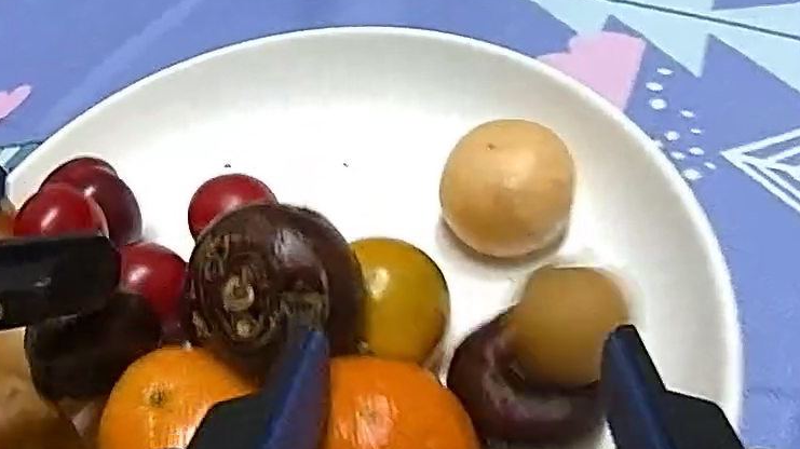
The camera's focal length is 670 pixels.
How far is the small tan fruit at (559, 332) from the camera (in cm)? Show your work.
Physical size ≈ 2.9 cm
Edge pixels: (534, 382), (593, 268)
Size in pixels = √((593 − 534)² + (382 − 268)²) = 128 px
Depth = focal length × physical size ÷ size in pixels = 670 × 2.9 ÷ 128 = 15.2 cm
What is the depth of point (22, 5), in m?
0.403
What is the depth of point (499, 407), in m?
0.148
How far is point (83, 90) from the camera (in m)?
0.311
